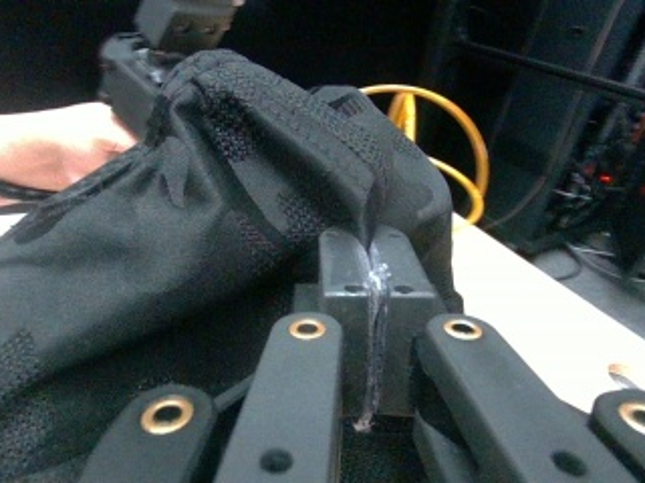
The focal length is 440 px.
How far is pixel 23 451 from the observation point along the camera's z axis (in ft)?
0.29

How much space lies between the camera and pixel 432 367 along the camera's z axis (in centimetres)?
7.1

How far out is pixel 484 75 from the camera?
1.61 metres

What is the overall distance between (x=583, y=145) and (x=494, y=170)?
46.3cm

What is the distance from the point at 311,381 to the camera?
0.06 meters

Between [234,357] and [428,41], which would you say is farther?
[428,41]

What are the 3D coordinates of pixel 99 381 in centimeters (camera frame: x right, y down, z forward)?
(-5.1, 3.2, 9.9)

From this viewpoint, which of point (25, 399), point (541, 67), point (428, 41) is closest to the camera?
point (25, 399)

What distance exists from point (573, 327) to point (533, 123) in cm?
123.7

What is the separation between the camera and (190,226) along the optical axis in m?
0.10

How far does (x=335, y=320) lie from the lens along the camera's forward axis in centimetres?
7.6

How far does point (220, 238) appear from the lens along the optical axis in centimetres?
10.4

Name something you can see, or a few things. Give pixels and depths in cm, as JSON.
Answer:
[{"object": "cloth", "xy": [341, 172], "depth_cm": 11.4}]

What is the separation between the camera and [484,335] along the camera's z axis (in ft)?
0.24

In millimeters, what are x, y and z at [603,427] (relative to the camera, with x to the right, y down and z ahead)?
(36, 24, 56)

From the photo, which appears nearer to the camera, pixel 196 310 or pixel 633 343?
pixel 196 310

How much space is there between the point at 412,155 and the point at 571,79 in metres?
1.27

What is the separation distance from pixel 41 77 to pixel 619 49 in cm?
160.8
